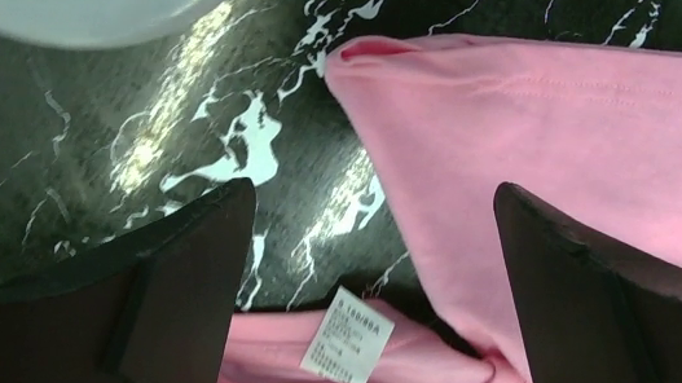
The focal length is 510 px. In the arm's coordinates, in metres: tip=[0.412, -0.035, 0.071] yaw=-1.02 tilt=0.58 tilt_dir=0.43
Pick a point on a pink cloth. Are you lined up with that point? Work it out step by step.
Pink cloth: pixel (633, 140)
Going straight down, the gripper lands at: (365, 143)
Error right in the picture ≈ 0.114 m
Error up in the picture ≈ -0.001 m
Picture right, in the arm's axes = (cos(yaw), sin(yaw)) = (cos(-1.02), sin(-1.02)) = (0.523, -0.852)
Picture up, in the arm's axes = (-sin(yaw), cos(yaw)) = (0.852, 0.523)
Move = error right × picture right + error up × picture up = 0.114 × (0.523, -0.852) + (-0.001) × (0.852, 0.523) = (0.059, -0.098) m
Goal = tip + move = (0.412, -0.035) + (0.059, -0.098) = (0.471, -0.133) m
Distance to move = √(0.059² + (-0.098)²) = 0.114 m
Lined up (within 0.02 m)? 0.114 ≥ 0.02, so no
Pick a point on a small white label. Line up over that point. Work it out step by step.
Small white label: pixel (346, 348)
Going straight down, the gripper lands at: (365, 143)
Error right in the picture ≈ -0.008 m
Error up in the picture ≈ -0.089 m
Picture right, in the arm's axes = (cos(yaw), sin(yaw)) = (cos(-1.02), sin(-1.02)) = (0.523, -0.852)
Picture up, in the arm's axes = (-sin(yaw), cos(yaw)) = (0.852, 0.523)
Move = error right × picture right + error up × picture up = -0.008 × (0.523, -0.852) + (-0.089) × (0.852, 0.523) = (-0.080, -0.040) m
Goal = tip + move = (0.412, -0.035) + (-0.080, -0.040) = (0.332, -0.075) m
Distance to move = √((-0.080)² + (-0.040)²) = 0.089 m
Already lined up (within 0.02 m)? 0.089 ≥ 0.02, so no
